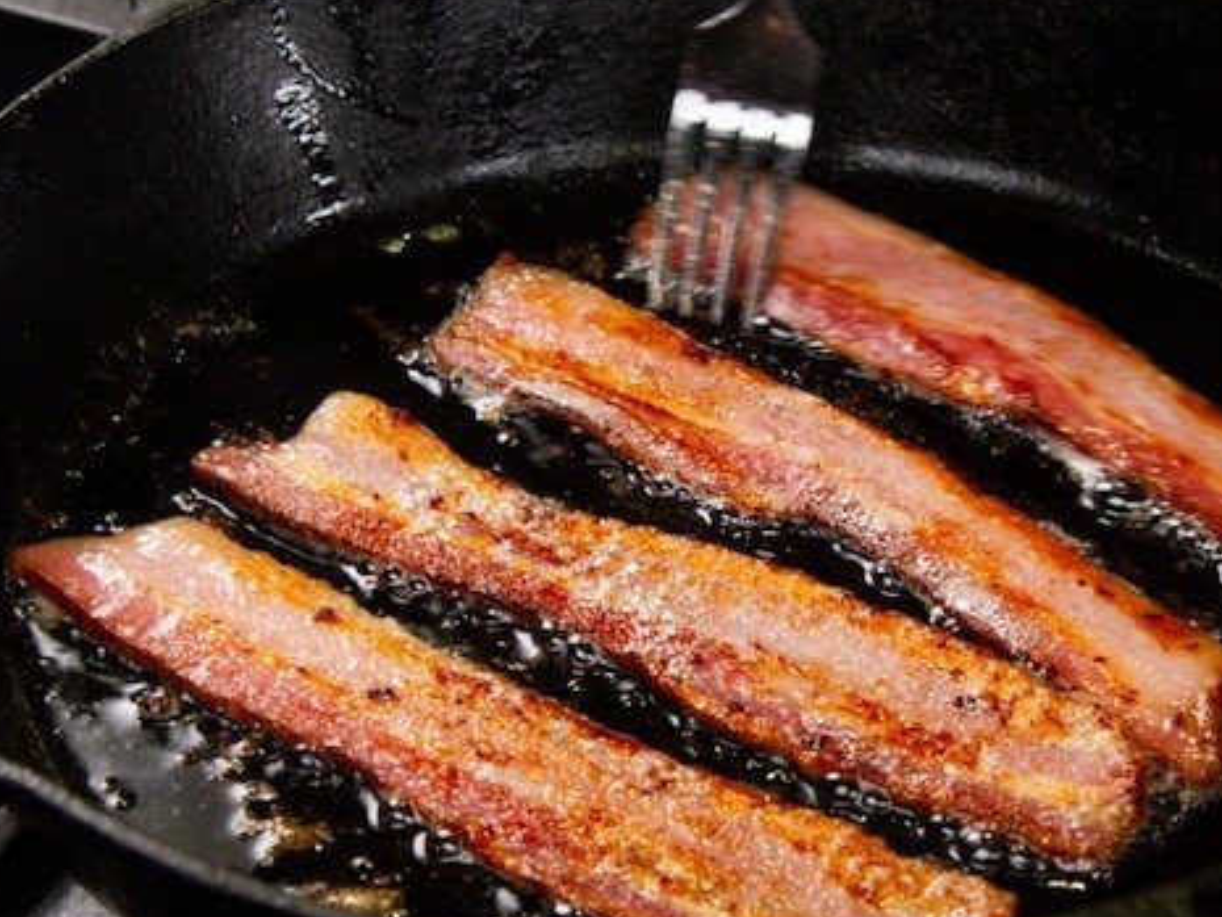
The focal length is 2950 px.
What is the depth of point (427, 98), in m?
0.618
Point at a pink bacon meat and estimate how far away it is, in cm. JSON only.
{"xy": [500, 755], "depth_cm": 49.1}
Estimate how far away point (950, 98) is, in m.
0.631
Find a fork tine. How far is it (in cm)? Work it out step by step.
Pixel: (671, 203)
Opposite edges: (658, 308), (687, 93)
Size in pixels = √((687 − 658)² + (308 − 93)²) = 217 px
Actual size ≈ 4.3 cm
Distance = focal length × actual size / size in pixels = 2950 × 4.3 / 217 = 58.5 cm
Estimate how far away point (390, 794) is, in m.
0.492
